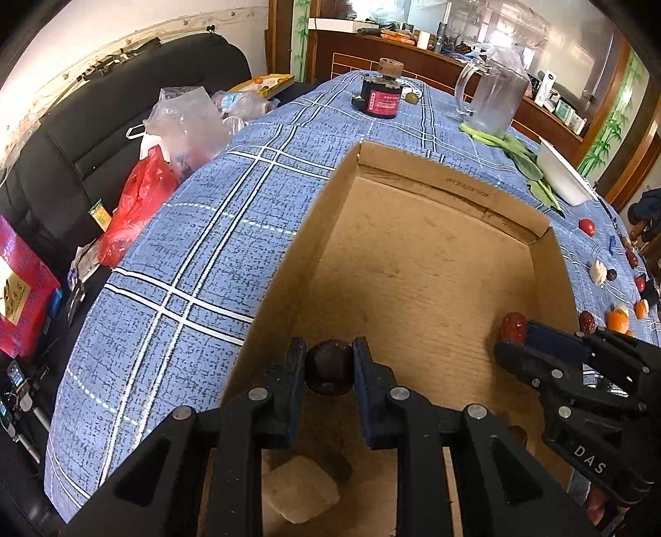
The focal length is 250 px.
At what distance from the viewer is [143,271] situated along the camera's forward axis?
0.14 metres

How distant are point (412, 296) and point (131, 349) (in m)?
0.18

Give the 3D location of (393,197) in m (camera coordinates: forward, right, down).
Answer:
(0.206, 0.055, -0.069)

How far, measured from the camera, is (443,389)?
4.97 inches

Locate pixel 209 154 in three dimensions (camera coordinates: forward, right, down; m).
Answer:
(0.539, -0.306, -0.314)

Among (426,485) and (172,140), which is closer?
(426,485)

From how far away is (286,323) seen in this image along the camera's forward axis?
13.2cm

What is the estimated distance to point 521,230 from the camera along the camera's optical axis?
193mm

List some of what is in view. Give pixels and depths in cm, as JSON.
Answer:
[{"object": "pale whitish chunk", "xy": [299, 487], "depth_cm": 9.5}, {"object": "shallow cardboard box", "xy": [413, 269], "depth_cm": 16.9}, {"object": "dark round fruit", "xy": [329, 374], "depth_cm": 10.7}]

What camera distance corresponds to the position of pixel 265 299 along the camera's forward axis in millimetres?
109

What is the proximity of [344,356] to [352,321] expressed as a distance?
1.44 inches

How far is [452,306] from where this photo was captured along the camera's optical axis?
15.6 cm

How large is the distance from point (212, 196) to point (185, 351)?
12.3 centimetres

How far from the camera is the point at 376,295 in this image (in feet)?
0.51

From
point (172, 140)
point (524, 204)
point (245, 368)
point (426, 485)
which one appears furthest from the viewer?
point (172, 140)

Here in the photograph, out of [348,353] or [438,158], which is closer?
[348,353]

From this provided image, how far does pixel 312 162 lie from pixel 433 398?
0.704 feet

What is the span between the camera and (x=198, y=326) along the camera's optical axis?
133 millimetres
